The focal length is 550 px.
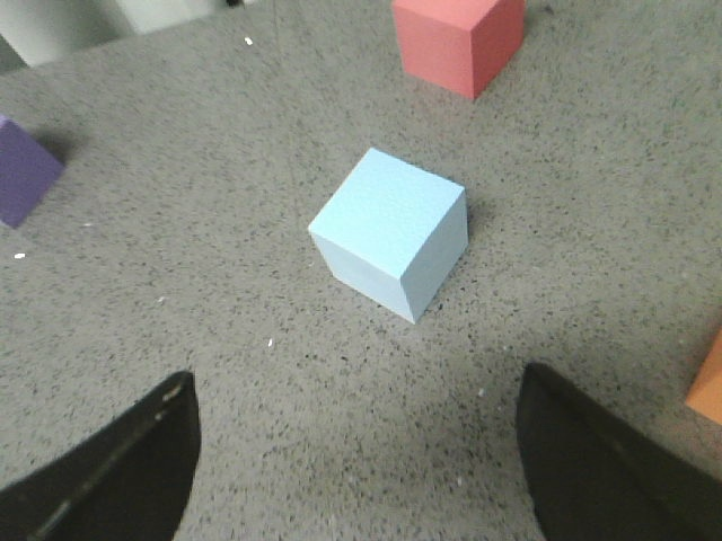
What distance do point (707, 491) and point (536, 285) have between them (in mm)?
249

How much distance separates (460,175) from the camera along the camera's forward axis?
358mm

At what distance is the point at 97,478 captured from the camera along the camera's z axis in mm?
75

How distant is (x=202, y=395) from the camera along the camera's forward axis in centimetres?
32.5

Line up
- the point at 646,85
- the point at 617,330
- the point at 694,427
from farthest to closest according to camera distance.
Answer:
the point at 646,85 > the point at 617,330 > the point at 694,427

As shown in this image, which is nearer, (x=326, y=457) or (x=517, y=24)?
(x=326, y=457)

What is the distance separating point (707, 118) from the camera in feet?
1.111

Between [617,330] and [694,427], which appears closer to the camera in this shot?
[694,427]

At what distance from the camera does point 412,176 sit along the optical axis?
29.2 centimetres

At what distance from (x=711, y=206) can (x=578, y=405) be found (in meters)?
0.275

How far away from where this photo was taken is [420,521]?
0.271m

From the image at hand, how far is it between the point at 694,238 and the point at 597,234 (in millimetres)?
49

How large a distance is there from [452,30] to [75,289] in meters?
0.300

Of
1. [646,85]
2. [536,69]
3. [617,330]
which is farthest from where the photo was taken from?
[536,69]

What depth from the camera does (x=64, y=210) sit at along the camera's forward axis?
41.7 cm

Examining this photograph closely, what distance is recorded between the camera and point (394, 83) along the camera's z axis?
0.407 m

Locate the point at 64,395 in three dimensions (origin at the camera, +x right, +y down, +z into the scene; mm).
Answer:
(-179, 84, 344)

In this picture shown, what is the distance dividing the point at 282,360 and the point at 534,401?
23.4cm

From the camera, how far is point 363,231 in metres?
0.283

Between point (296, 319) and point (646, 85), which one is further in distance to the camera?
point (646, 85)

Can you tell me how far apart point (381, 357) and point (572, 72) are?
232 millimetres

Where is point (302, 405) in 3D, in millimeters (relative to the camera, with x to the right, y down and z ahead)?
(-30, 82, 310)

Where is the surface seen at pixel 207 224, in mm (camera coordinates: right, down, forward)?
(-104, -22, 383)
